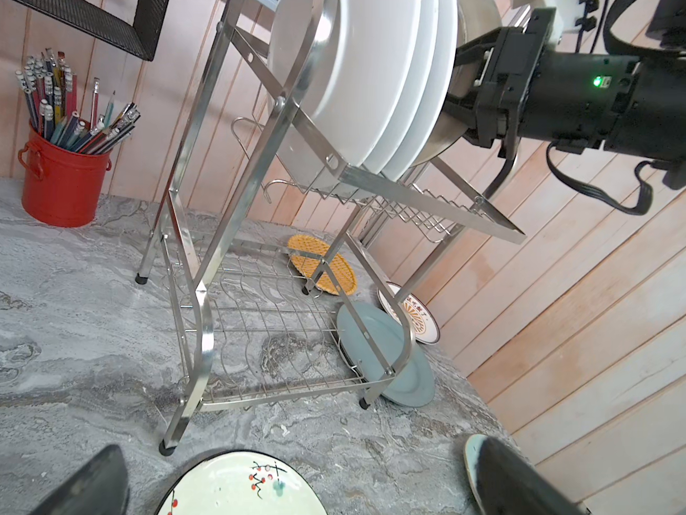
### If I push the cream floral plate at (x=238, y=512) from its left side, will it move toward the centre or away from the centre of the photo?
toward the centre

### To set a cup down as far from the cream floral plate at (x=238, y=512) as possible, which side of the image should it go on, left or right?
right

